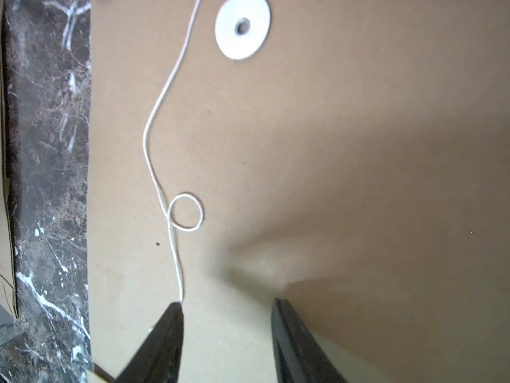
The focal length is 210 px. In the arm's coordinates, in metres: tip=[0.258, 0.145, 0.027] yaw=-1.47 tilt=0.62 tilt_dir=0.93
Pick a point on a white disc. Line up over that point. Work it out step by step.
White disc: pixel (243, 16)
Going straight down, the gripper lands at: (241, 298)
Error right in the picture ≈ 0.000 m
Error up in the picture ≈ 0.123 m
Picture right, in the arm's axes = (cos(yaw), sin(yaw)) = (cos(-1.47), sin(-1.47)) = (0.101, -0.995)
Picture up, in the arm's axes = (-sin(yaw), cos(yaw)) = (0.995, 0.101)
Move = error right × picture right + error up × picture up = 0.000 × (0.101, -0.995) + 0.123 × (0.995, 0.101) = (0.122, 0.012) m
Target = tip + move = (0.258, 0.145) + (0.122, 0.012) = (0.380, 0.157) m
Distance to move = √(0.122² + 0.012²) = 0.123 m
Already lined up (within 0.02 m)? 0.123 ≥ 0.02, so no
